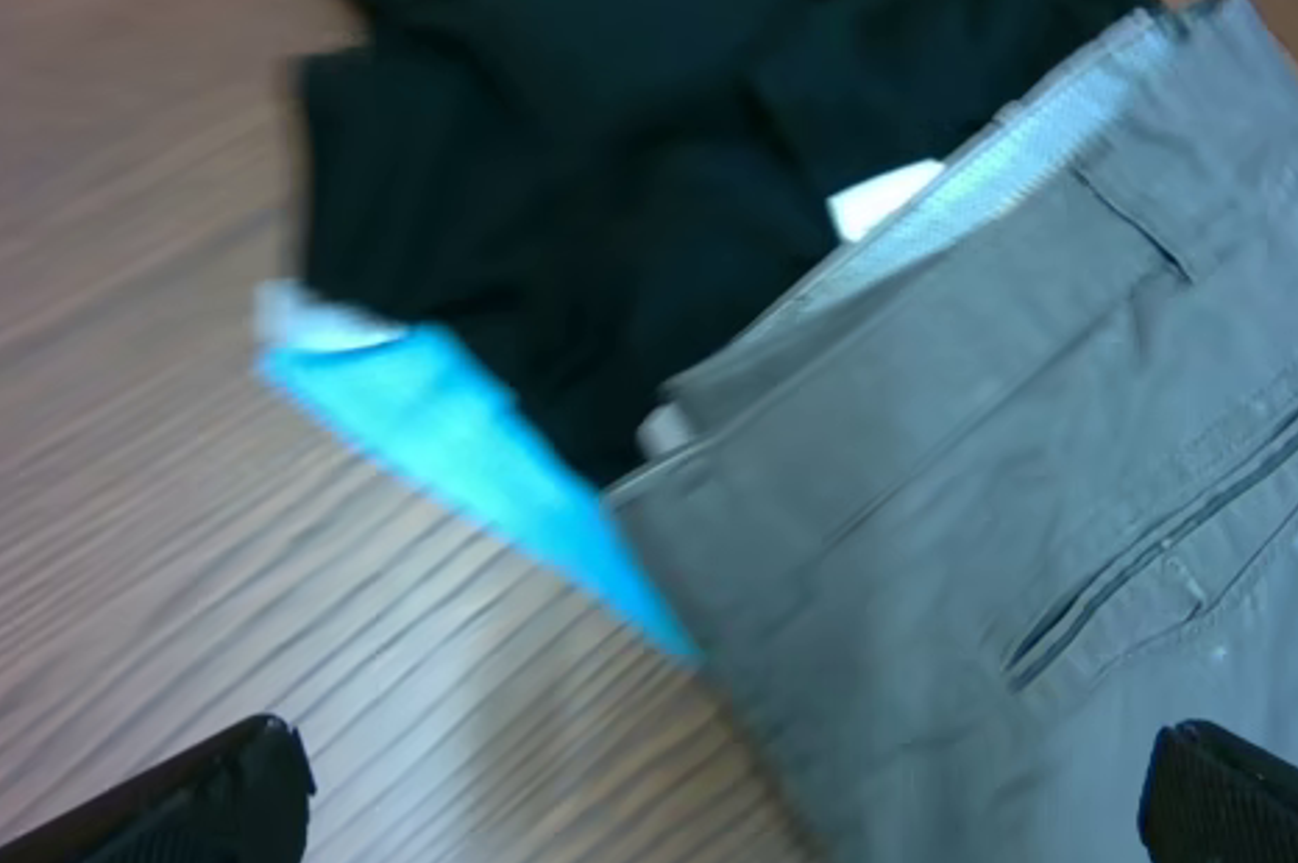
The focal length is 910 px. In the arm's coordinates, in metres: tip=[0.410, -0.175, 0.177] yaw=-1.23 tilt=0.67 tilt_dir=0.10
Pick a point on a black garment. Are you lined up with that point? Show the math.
Black garment: pixel (541, 196)
Spot straight below the gripper: (611, 681)
Gap right in the image: about -0.027 m
Gap up in the image: about 0.131 m
Image right, in the arm's axes = (cos(yaw), sin(yaw)) = (cos(-1.23), sin(-1.23)) = (0.334, -0.942)
Image up, in the arm's axes = (-sin(yaw), cos(yaw)) = (0.942, 0.334)
Move = gap right * image right + gap up * image up = -0.027 * (0.334, -0.942) + 0.131 * (0.942, 0.334) = (0.114, 0.069) m
Goal = tip + move = (0.410, -0.175) + (0.114, 0.069) = (0.524, -0.106) m
Length of the move = sqrt(0.114^2 + 0.069^2) = 0.133 m
Lined up (within 0.02 m)? 0.133 >= 0.02, so no
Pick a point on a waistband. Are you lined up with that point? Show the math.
Waistband: pixel (1012, 148)
Spot straight below the gripper: (611, 681)
Gap right in the image: about 0.105 m
Gap up in the image: about 0.150 m
Image right, in the arm's axes = (cos(yaw), sin(yaw)) = (cos(-1.23), sin(-1.23)) = (0.334, -0.942)
Image up, in the arm's axes = (-sin(yaw), cos(yaw)) = (0.942, 0.334)
Move = gap right * image right + gap up * image up = 0.105 * (0.334, -0.942) + 0.150 * (0.942, 0.334) = (0.176, -0.049) m
Goal = tip + move = (0.410, -0.175) + (0.176, -0.049) = (0.586, -0.224) m
Length of the move = sqrt(0.176^2 + (-0.049)^2) = 0.183 m
Lined up (within 0.02 m)? 0.183 >= 0.02, so no
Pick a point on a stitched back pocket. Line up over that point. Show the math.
Stitched back pocket: pixel (1179, 569)
Spot straight below the gripper: (611, 681)
Gap right in the image: about 0.152 m
Gap up in the image: about 0.032 m
Image right, in the arm's axes = (cos(yaw), sin(yaw)) = (cos(-1.23), sin(-1.23)) = (0.334, -0.942)
Image up, in the arm's axes = (-sin(yaw), cos(yaw)) = (0.942, 0.334)
Move = gap right * image right + gap up * image up = 0.152 * (0.334, -0.942) + 0.032 * (0.942, 0.334) = (0.081, -0.132) m
Goal = tip + move = (0.410, -0.175) + (0.081, -0.132) = (0.491, -0.307) m
Length of the move = sqrt(0.081^2 + (-0.132)^2) = 0.155 m
Lined up before moving (within 0.02 m)? 0.155 >= 0.02, so no
